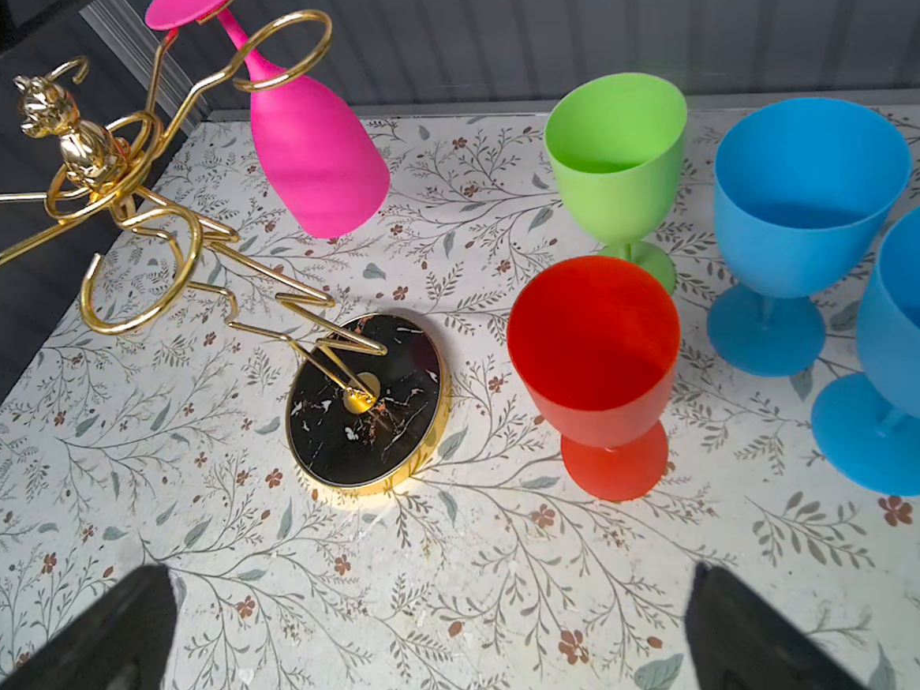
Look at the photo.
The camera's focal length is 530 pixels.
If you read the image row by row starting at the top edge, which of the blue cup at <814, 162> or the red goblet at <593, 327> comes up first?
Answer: the blue cup
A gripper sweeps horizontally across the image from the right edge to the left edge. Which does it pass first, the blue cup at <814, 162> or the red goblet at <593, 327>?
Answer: the blue cup
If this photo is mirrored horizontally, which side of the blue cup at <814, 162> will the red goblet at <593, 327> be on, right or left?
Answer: right
